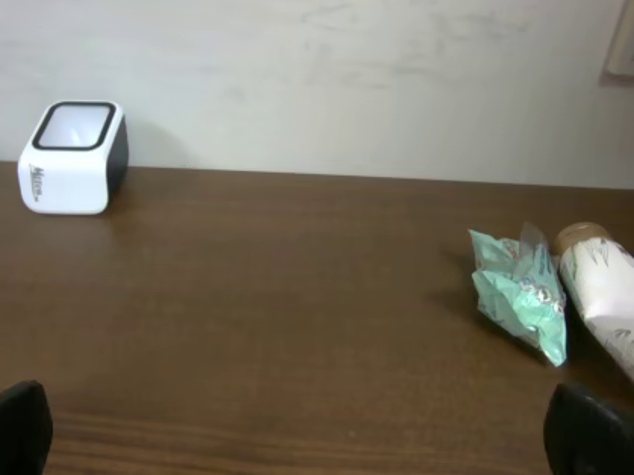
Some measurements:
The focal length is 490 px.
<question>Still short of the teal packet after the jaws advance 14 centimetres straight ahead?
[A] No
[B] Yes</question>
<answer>[B] Yes</answer>
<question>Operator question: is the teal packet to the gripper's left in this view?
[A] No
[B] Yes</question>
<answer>[A] No</answer>
